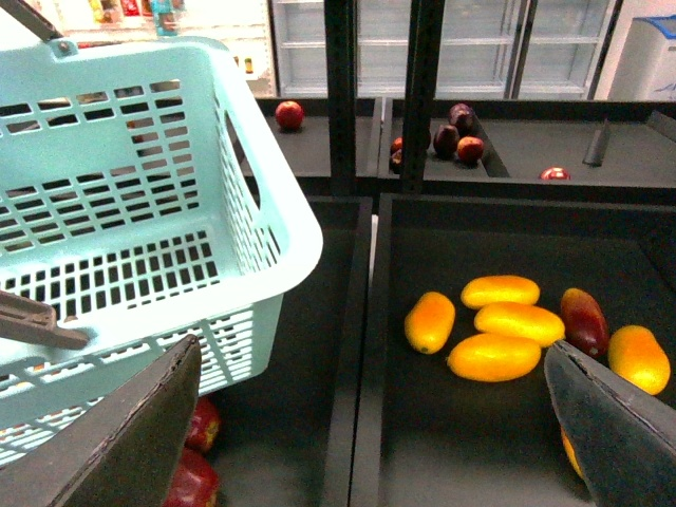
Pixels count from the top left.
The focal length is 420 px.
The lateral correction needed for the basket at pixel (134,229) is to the left.
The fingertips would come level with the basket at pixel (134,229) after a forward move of 33.5 cm.
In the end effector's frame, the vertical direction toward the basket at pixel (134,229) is down.
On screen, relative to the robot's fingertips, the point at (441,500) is lower.
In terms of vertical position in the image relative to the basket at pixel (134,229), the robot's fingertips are further down.
